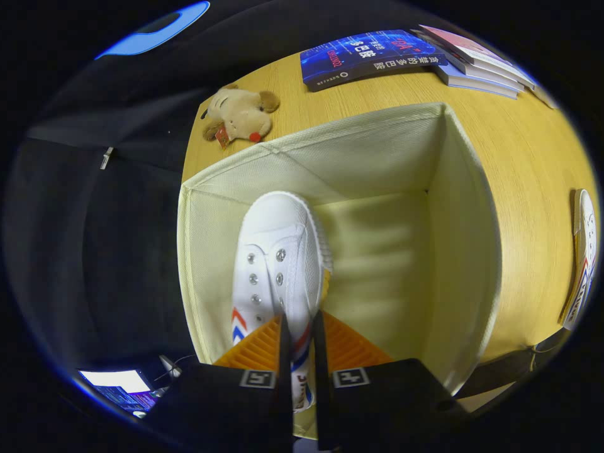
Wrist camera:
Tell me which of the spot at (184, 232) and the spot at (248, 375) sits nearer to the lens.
the spot at (248, 375)
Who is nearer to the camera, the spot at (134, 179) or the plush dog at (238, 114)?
the plush dog at (238, 114)
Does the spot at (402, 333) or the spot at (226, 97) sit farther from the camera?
the spot at (226, 97)
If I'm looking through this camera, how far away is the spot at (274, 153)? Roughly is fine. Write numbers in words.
five inches
